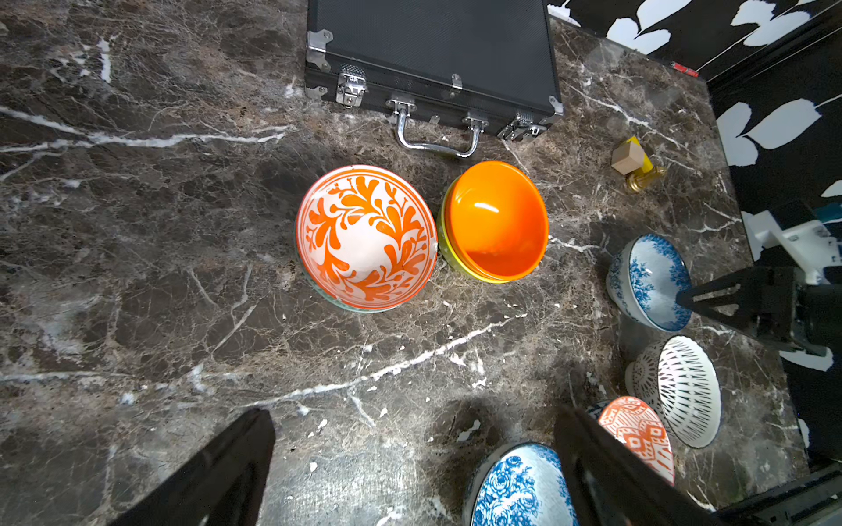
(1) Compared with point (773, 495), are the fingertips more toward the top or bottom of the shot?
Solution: top
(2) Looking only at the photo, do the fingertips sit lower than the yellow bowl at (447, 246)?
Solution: yes
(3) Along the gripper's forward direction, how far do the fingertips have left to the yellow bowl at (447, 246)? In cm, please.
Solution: 19.2
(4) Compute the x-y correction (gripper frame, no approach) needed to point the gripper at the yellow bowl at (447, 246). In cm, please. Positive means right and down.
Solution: +3.2, +3.2
